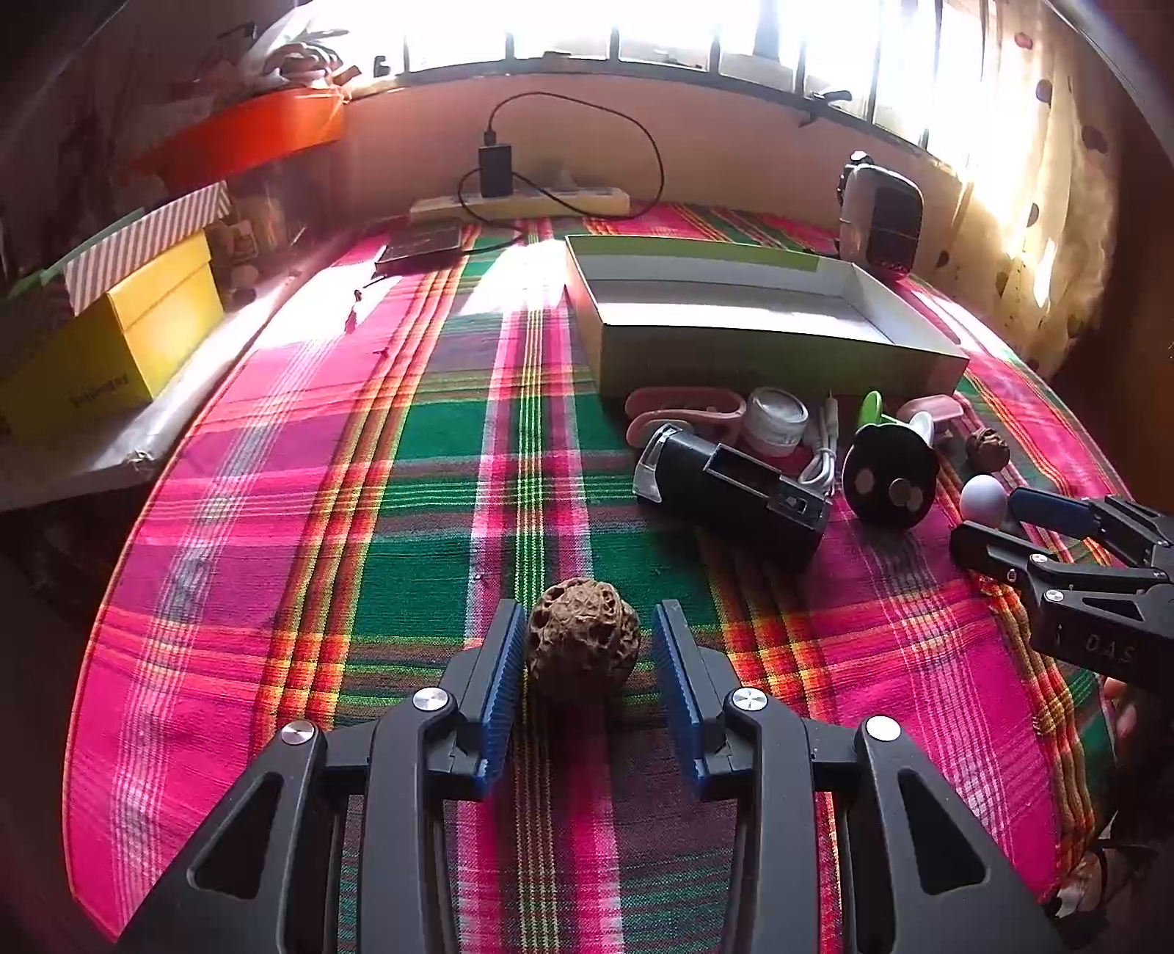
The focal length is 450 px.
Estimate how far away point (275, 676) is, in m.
0.108
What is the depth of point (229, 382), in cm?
21.8
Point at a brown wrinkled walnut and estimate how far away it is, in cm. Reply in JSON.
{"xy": [585, 634], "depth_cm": 10.1}
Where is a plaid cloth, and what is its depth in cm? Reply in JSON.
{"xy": [405, 461], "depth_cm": 17.2}
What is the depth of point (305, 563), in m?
0.137
